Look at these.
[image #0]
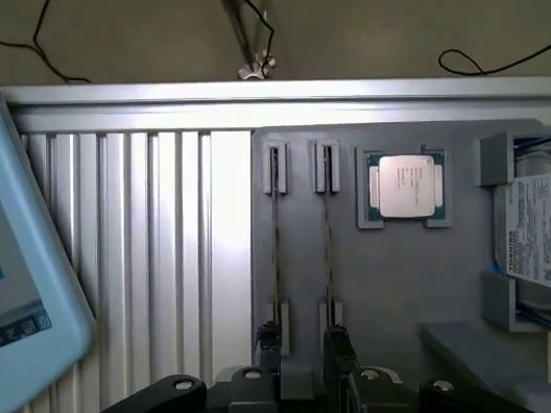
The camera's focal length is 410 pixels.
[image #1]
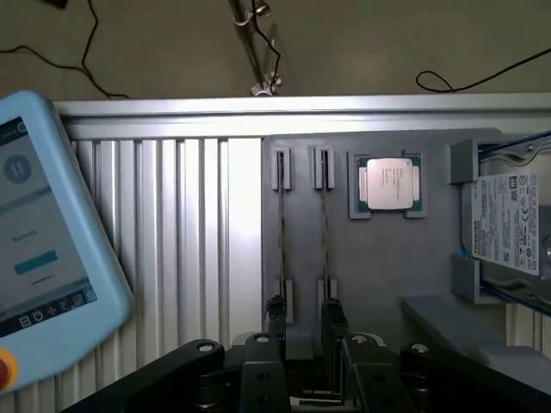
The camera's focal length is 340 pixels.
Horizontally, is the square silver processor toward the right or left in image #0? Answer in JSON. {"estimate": "right"}
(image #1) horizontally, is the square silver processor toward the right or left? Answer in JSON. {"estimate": "right"}
